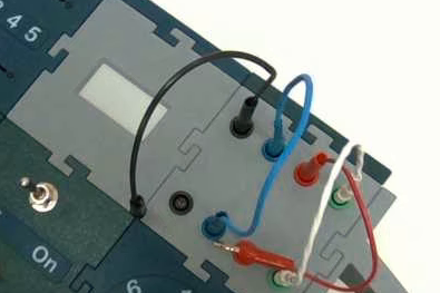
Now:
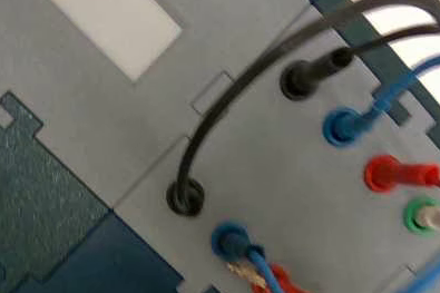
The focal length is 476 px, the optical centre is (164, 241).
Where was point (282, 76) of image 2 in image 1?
[231, 126]
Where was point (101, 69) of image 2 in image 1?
[123, 136]
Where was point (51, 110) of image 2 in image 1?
[95, 163]
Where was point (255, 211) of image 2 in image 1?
[227, 207]
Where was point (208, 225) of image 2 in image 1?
[198, 219]
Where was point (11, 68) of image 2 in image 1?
[71, 142]
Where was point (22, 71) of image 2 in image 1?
[77, 143]
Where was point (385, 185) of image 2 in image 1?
[310, 180]
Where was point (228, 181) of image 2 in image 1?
[207, 191]
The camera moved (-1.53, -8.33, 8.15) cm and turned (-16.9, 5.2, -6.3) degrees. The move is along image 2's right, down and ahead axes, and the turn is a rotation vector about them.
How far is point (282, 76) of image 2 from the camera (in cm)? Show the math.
Match in image 1: (231, 126)
Lens distortion: small
Without the rotation = (231, 126) rotated by (16.9, -5.2, 6.3) degrees = (215, -30)
Parallax in y = -30 - 76 = -106 px
Pixels from centre = -30 - 241 = -271 px
Depth = (focal length * move down - pixels from centre * move ahead) / parallax = (476 * (-8.33) - (-271) * 8.15) / (-106) = (-3965.08 - (-2208.65)) / (-106) = -1756.43 / (-106) = 16.6 cm
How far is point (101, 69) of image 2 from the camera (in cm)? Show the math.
Match in image 1: (123, 136)
Lens distortion: small
Without the rotation = (123, 136) rotated by (16.9, -5.2, 6.3) degrees = (93, -36)
Parallax in y = -36 - 69 = -105 px
Pixels from centre = -36 - 241 = -277 px
Depth = (focal length * move down - pixels from centre * move ahead) / parallax = (476 * (-8.33) - (-277) * 8.15) / (-105) = (-3965.08 - (-2257.55)) / (-105) = -1707.53 / (-105) = 16.3 cm
